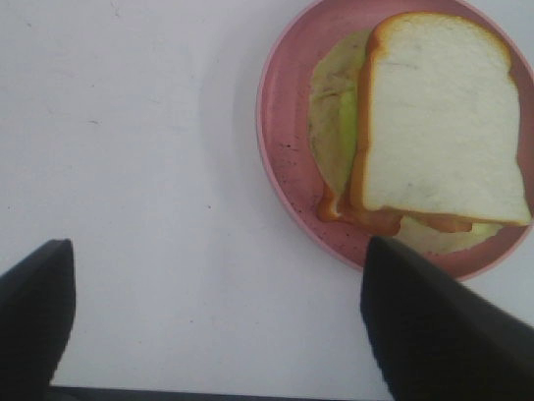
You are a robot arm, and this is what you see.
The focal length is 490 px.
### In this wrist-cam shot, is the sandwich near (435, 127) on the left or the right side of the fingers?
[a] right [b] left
a

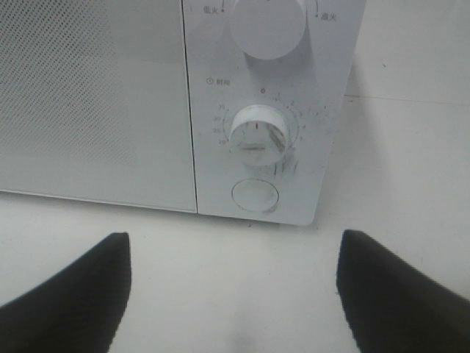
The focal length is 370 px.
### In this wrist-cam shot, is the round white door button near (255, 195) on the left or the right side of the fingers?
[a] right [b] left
a

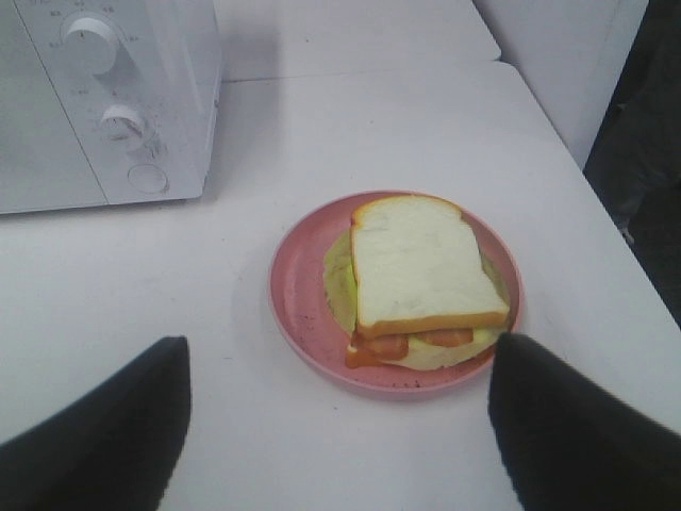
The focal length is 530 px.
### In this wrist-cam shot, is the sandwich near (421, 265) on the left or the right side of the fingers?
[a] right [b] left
a

